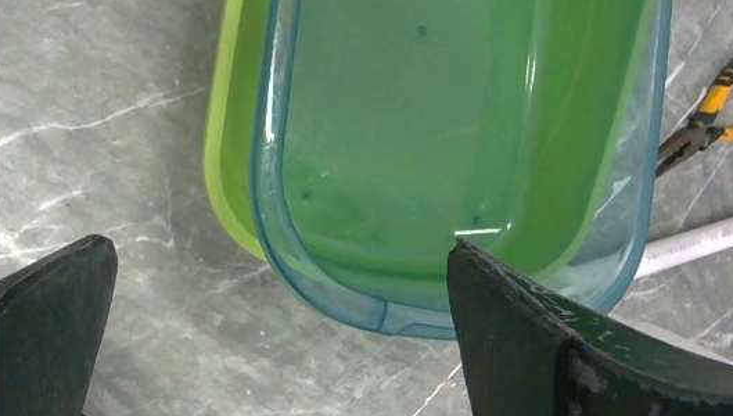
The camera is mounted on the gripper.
Question: Distance from the surface at (143, 186) to the surface at (39, 36)?
Answer: 0.108 m.

Question: Work out how far the surface at (541, 171) is from the camera's viewpoint.
Answer: 0.442 m.

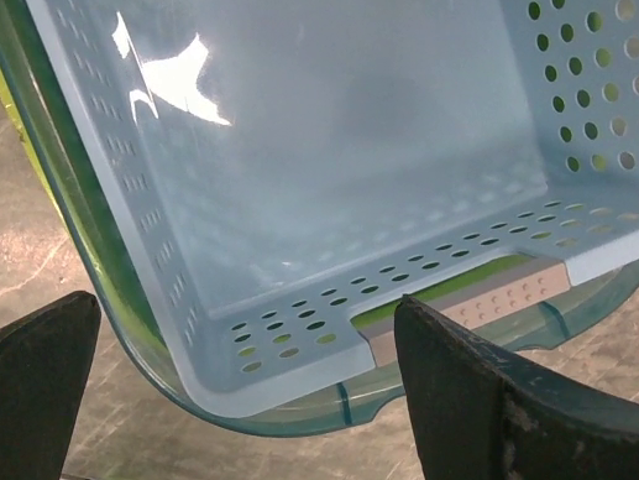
Question: Distance from the surface at (417, 187) to the surface at (83, 408)?
Answer: 0.260 m.

Question: Work out how far the surface at (560, 441) is from the camera's viewpoint.
Answer: 0.069 m.

